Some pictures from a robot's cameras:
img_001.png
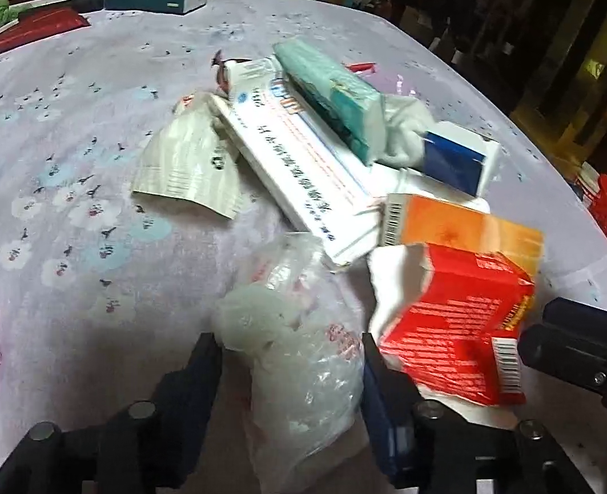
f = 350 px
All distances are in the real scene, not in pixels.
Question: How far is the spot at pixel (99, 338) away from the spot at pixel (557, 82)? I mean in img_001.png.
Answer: 231.2 cm.

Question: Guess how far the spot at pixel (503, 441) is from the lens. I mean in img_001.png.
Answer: 6.6 cm.

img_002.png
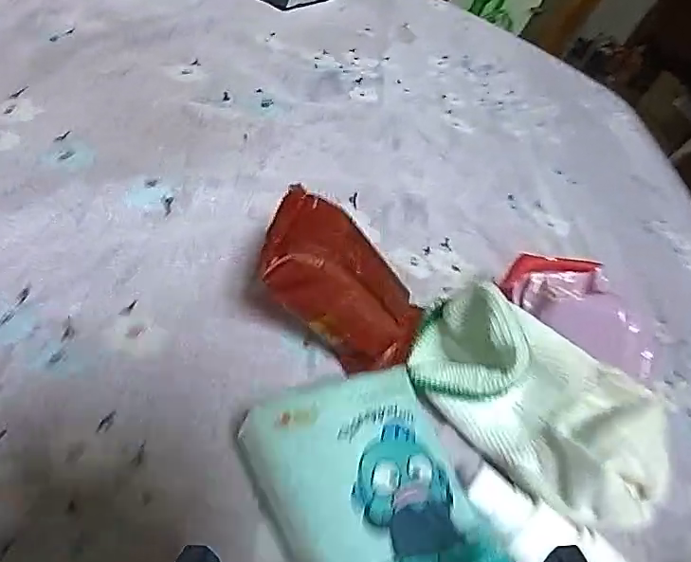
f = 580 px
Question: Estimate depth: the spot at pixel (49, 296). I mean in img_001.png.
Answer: 12.3 cm.

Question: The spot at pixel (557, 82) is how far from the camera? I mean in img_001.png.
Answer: 148.8 cm.

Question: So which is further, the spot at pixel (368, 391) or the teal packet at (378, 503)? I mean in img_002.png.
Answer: The spot at pixel (368, 391).

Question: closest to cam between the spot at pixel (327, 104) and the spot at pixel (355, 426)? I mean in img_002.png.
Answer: The spot at pixel (355, 426).

